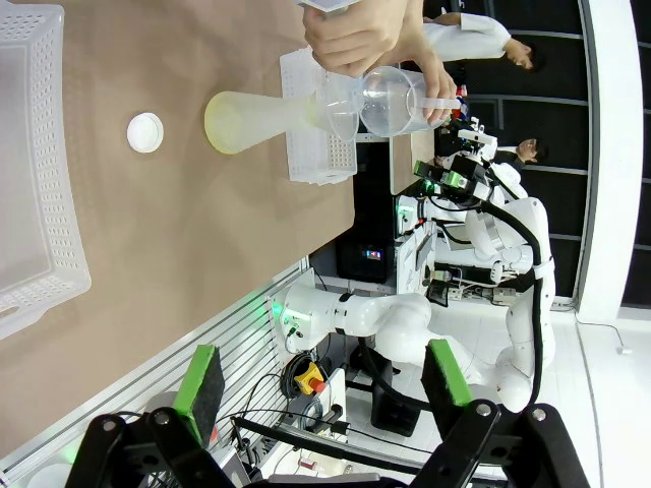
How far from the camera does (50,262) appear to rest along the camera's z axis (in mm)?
329

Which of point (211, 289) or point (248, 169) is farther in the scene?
point (248, 169)

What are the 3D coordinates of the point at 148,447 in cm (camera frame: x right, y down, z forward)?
(-5.7, 6.4, 9.8)

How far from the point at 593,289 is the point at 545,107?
2.439 metres

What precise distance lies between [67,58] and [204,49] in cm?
24.2

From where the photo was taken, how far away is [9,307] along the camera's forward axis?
9.80 inches

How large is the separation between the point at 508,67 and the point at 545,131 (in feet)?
3.132

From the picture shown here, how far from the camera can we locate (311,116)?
489 mm

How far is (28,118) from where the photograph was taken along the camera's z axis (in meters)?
0.279

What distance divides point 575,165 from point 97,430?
5.190 metres

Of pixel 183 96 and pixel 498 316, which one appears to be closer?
pixel 183 96

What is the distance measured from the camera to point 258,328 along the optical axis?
0.944m

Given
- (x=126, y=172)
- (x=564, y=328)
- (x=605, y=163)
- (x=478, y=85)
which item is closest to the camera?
(x=126, y=172)

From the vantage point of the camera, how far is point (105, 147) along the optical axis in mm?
382

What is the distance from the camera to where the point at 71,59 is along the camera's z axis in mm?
312

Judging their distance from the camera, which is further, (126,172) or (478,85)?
(478,85)

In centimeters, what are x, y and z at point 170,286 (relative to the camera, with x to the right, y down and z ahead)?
(-22.2, 5.1, 50.1)

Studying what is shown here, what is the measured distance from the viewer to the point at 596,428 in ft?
7.729

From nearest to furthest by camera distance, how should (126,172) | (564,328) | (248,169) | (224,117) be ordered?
(126,172)
(224,117)
(248,169)
(564,328)

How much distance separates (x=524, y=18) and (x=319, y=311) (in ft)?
15.813

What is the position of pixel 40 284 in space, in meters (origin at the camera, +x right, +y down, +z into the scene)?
(-0.297, 0.035, 0.304)

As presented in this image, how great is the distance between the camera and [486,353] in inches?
148.40

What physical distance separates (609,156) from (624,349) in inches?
90.91
